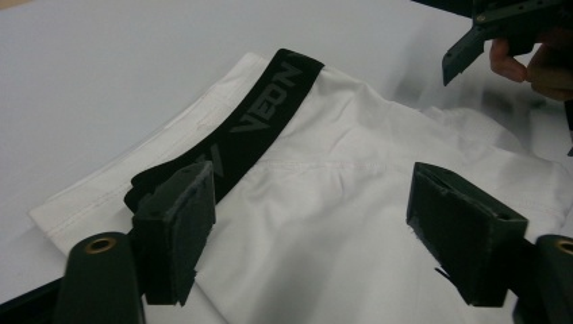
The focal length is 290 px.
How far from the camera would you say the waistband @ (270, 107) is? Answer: 21 cm.
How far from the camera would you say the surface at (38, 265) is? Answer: 13 cm.
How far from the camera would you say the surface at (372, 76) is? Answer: 27 cm.
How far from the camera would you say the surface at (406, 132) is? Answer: 21 cm.
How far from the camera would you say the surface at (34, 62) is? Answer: 22 cm.
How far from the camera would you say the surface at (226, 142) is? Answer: 18 cm.
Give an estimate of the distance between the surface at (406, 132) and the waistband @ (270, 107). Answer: 10 cm.
